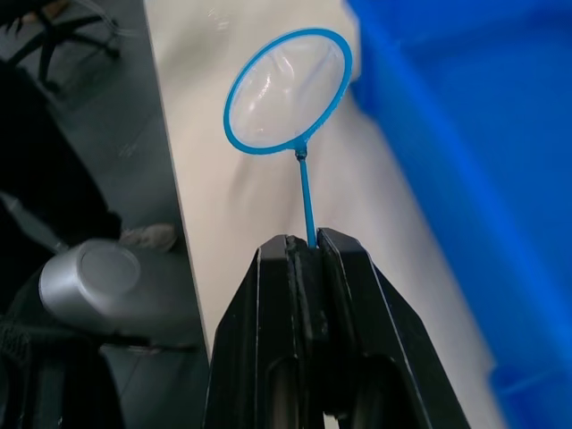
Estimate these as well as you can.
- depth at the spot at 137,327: 36.9 centimeters
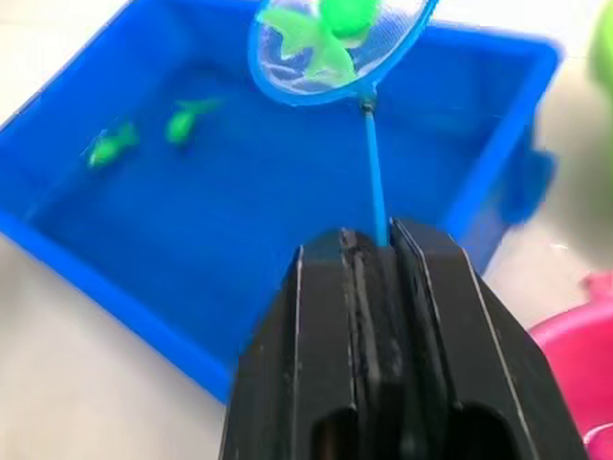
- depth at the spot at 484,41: 22.9 centimeters
